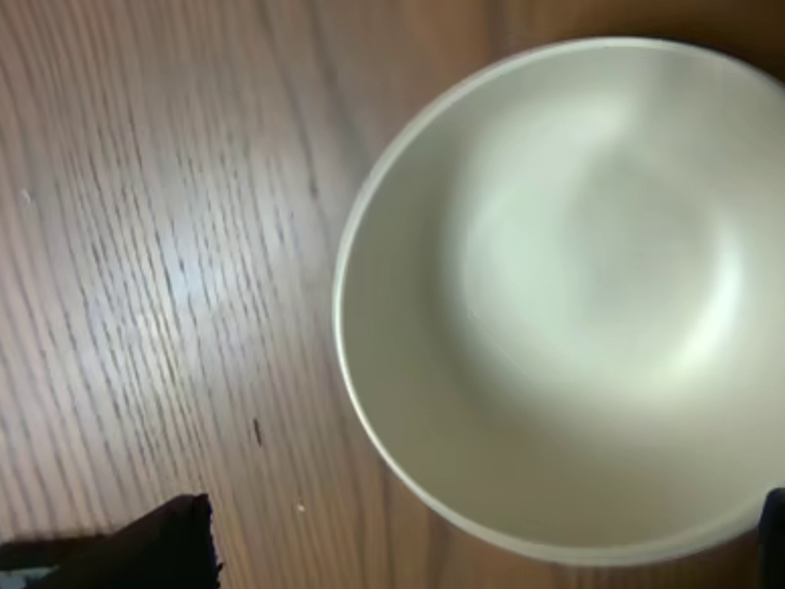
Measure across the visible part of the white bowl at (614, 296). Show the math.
True span: about 17.7 cm
Opposite edges: (614, 39), (614, 563)
Apparent span = 563 - 39 = 524 px
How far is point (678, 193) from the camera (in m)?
0.250
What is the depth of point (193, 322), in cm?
27.2
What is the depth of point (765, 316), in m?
0.242
